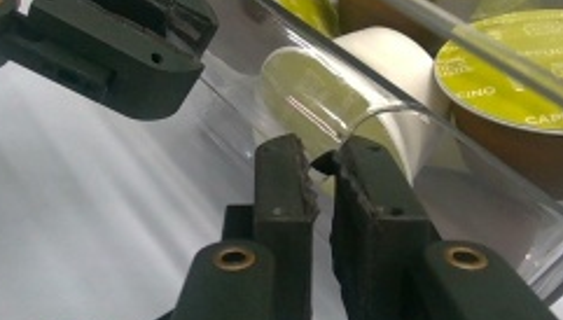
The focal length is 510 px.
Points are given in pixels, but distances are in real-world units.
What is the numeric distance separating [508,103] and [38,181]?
0.635 ft

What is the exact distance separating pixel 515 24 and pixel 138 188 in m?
0.16

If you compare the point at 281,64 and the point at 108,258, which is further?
the point at 108,258

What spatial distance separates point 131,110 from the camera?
0.401 ft

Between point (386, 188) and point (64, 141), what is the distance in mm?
190

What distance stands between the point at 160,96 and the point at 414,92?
0.191ft

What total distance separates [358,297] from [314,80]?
51 millimetres

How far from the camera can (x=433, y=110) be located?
102mm

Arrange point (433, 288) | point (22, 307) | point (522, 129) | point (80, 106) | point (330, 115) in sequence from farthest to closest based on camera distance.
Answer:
point (80, 106) > point (22, 307) > point (330, 115) > point (522, 129) > point (433, 288)

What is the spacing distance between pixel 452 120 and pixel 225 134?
0.13m

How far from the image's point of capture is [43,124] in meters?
0.24

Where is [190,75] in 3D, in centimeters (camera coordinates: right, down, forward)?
(-2.1, -2.0, 11.8)

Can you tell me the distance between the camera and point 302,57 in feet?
0.37

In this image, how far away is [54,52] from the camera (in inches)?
4.33

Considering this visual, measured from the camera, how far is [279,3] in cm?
13.2

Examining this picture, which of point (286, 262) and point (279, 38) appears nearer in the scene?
point (286, 262)

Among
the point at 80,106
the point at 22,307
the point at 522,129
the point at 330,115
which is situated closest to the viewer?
the point at 522,129

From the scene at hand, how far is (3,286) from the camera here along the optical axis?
191mm

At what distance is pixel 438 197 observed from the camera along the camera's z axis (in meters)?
0.10

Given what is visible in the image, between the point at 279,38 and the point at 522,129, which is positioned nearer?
the point at 522,129

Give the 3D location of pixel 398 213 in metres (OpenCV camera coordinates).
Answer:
(0.017, 0.008, 0.075)

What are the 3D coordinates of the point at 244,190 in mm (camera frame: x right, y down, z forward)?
(-15, 12, 209)

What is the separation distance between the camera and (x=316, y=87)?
11.2 cm
